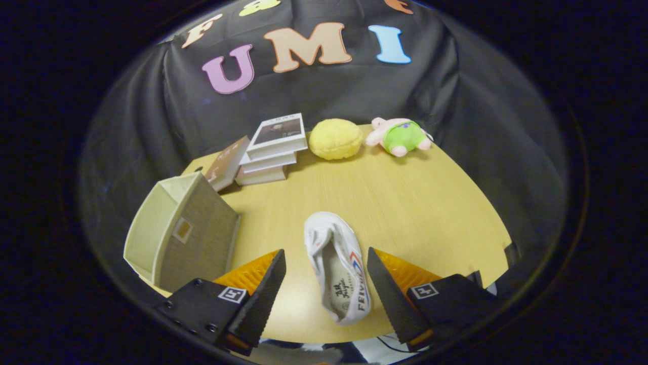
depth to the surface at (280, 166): 46 cm
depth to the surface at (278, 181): 47 cm
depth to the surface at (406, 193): 38 cm
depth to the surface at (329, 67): 58 cm
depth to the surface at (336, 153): 47 cm
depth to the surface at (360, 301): 18 cm
